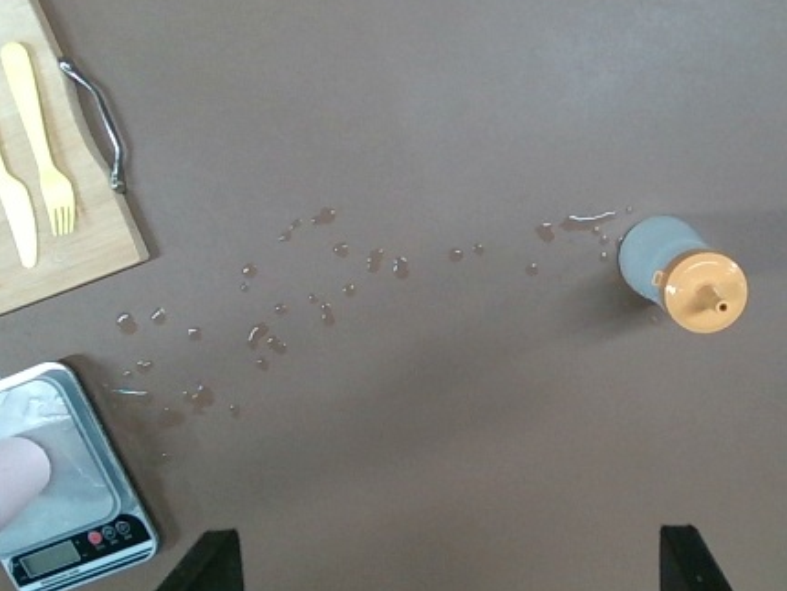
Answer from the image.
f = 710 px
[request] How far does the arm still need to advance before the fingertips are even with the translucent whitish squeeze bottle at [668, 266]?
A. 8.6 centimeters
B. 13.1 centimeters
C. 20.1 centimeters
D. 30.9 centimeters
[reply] D
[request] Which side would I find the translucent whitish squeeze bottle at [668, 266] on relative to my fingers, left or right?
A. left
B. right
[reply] B
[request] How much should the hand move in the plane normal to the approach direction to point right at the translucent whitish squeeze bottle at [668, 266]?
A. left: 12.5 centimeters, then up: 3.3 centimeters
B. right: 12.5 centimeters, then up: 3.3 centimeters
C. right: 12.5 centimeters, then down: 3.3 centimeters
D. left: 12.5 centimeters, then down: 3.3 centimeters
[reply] B
